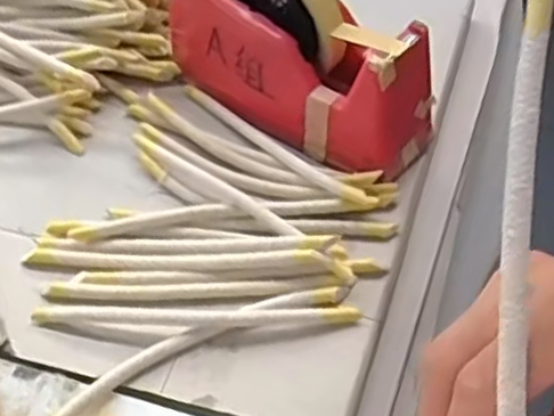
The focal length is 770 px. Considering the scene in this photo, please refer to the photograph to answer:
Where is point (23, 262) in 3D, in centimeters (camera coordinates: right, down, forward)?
(-15.7, 3.4, 49.3)

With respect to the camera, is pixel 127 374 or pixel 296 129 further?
pixel 296 129

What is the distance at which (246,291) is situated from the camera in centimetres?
46.4

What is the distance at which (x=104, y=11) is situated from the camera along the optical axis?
58.1cm

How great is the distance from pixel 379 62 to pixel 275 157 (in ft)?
0.346

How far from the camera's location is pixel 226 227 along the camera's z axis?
0.489 meters

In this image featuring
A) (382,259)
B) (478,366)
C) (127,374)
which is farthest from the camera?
(382,259)

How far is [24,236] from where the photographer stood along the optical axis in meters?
0.506

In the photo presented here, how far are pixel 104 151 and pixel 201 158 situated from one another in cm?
7.3

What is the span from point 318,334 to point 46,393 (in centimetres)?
15.3

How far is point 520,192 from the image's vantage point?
24.6 centimetres

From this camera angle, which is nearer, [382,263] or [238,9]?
[382,263]

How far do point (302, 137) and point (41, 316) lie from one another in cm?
20.8

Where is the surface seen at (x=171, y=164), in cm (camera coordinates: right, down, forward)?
(-7.1, -2.9, 52.8)

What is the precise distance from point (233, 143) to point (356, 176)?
0.095 meters

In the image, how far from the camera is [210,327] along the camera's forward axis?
1.453 feet

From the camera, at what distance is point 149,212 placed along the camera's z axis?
502 millimetres

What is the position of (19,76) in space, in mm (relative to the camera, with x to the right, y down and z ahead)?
(-186, -95, 577)

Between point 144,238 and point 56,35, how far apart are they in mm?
199

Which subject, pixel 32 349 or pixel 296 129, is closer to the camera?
pixel 32 349

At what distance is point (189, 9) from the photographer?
21.66 inches

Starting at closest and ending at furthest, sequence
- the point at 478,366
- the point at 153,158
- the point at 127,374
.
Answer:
the point at 478,366
the point at 127,374
the point at 153,158

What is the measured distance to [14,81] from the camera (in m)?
0.577
